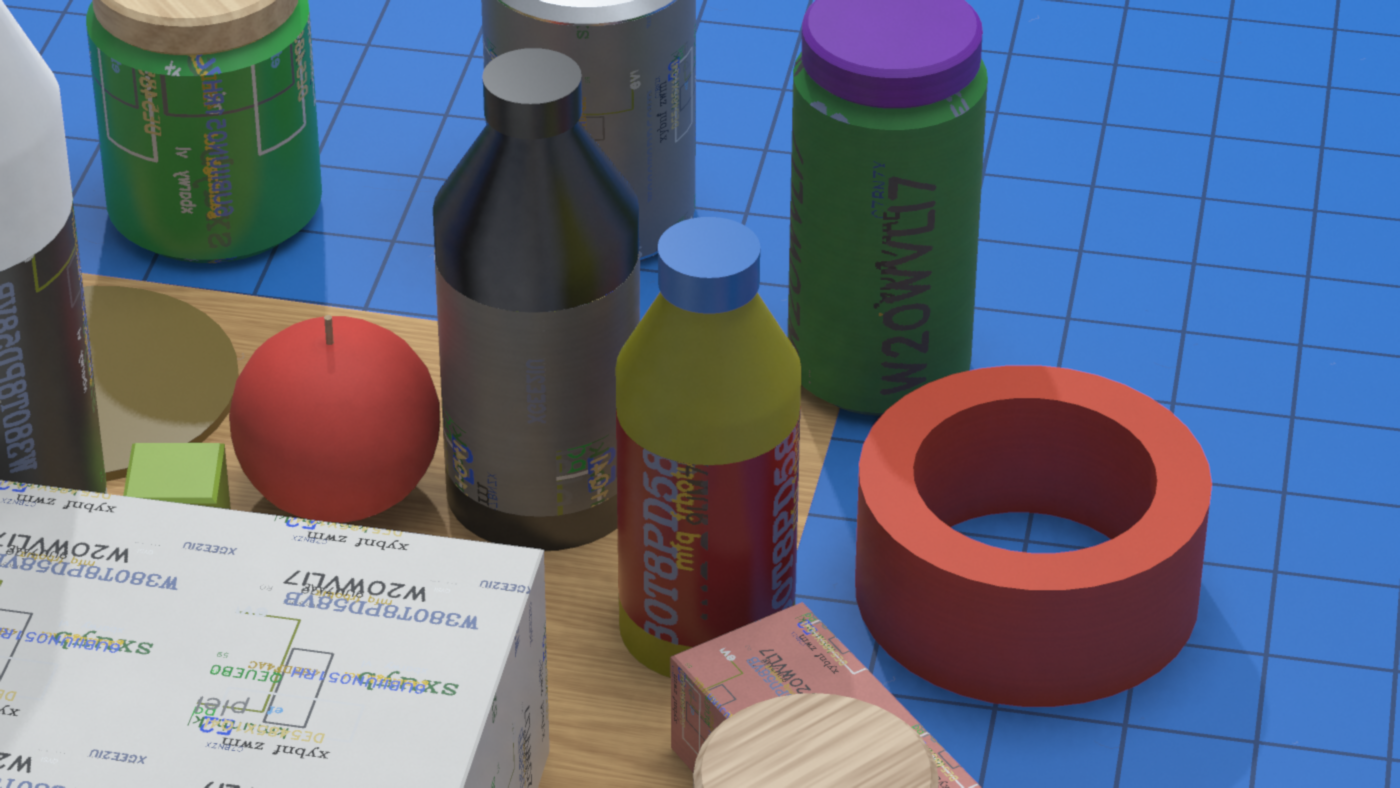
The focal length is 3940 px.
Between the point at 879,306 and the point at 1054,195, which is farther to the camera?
the point at 1054,195

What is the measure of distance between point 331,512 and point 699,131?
0.268 metres

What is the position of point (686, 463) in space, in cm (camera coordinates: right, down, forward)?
(-0.4, 2.1, 116.6)

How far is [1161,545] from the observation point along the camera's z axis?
1.200 m

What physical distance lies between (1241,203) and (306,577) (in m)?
0.439

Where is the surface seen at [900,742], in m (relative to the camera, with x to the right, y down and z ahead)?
(0.052, 0.090, 1.013)

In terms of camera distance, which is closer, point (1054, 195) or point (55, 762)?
point (55, 762)

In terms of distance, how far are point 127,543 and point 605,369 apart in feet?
0.559

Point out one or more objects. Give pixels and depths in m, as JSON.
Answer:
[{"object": "bottle", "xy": [534, 312], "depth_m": 1.209}]

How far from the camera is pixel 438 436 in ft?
4.167

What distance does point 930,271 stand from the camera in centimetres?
128.3

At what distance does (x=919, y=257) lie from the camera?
127.8 cm

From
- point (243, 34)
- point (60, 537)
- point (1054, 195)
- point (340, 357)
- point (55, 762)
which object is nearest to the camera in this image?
point (55, 762)

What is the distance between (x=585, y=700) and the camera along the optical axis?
1.215 meters

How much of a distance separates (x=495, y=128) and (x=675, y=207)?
0.201 m

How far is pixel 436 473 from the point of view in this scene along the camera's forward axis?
130.0 centimetres

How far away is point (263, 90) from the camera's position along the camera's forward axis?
134.9 cm

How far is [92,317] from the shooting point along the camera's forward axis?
1.359m
